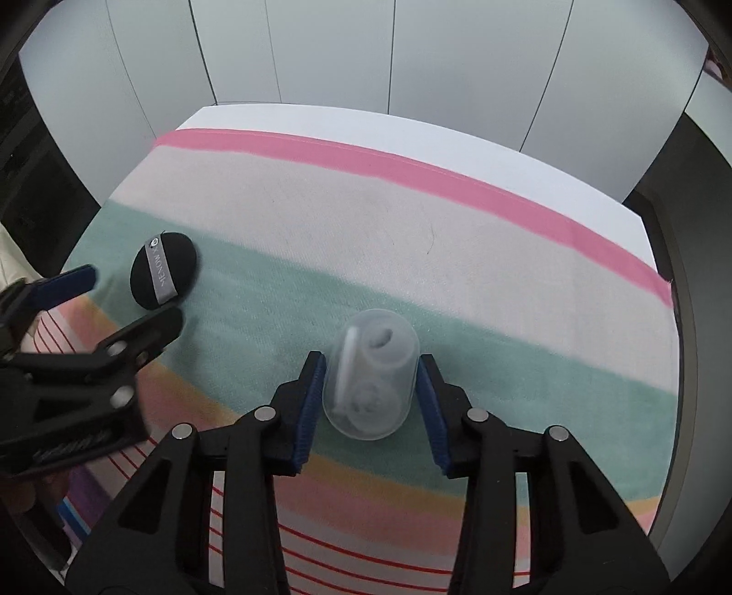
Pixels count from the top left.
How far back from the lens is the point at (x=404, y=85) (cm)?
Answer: Roughly 73.3 cm from the viewpoint.
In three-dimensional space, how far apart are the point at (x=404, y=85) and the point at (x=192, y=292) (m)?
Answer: Looks like 0.906 m.
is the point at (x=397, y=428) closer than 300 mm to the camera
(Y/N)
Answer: Y
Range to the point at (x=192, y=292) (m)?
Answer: The point at (x=192, y=292) sits about 0.143 m away.
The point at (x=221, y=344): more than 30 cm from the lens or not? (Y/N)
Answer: N
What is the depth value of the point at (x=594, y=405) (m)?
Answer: Estimated at 0.113 m.
